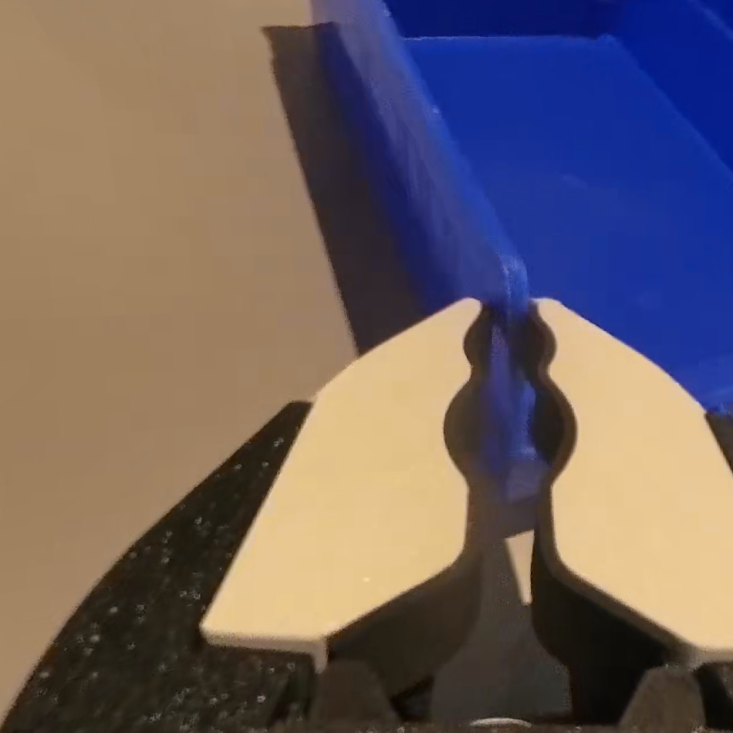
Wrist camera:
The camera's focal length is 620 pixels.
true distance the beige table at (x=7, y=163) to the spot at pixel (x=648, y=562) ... 290 mm.
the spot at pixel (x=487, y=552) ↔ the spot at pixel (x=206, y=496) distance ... 123 mm.
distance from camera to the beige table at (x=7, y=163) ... 280 mm.
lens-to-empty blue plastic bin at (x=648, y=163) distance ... 291 mm.
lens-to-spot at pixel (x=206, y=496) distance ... 85 mm.
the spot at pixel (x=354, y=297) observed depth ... 242 mm.
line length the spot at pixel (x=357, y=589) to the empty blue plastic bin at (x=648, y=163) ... 294 mm.
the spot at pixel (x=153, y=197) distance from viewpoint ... 271 mm.
